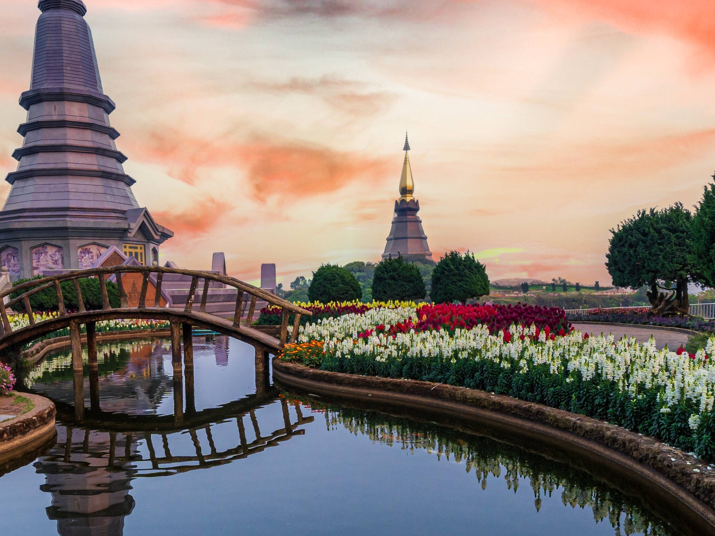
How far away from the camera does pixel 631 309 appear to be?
42847mm

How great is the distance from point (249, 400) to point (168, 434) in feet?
13.7

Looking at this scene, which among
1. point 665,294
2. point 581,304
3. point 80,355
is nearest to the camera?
point 80,355

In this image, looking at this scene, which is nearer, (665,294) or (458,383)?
(458,383)

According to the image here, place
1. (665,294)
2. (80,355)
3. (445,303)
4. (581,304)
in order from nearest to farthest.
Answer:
(80,355) → (445,303) → (665,294) → (581,304)

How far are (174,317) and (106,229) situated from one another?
31490mm

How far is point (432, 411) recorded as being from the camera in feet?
49.9

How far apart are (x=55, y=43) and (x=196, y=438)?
44378 millimetres

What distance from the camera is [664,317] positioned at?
3688cm

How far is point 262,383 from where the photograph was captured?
19791 mm

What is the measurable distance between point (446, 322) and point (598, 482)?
11.3m

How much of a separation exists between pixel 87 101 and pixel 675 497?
49.2m

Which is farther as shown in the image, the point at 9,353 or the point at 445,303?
the point at 445,303

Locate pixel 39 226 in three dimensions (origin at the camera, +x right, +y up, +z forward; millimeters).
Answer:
(-21917, 2498, 44567)

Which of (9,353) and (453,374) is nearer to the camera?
(453,374)

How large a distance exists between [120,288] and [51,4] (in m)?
42.0

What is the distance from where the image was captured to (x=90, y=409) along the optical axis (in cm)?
1610

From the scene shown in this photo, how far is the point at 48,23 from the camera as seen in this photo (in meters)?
49.0

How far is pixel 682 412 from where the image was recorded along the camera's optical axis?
996cm

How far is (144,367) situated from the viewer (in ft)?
82.4

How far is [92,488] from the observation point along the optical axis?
373 inches

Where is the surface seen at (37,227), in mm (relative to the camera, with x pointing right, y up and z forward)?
(-22082, 2445, 44539)

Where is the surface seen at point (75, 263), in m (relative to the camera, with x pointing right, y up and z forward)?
(-19.69, 0.00, 44.88)
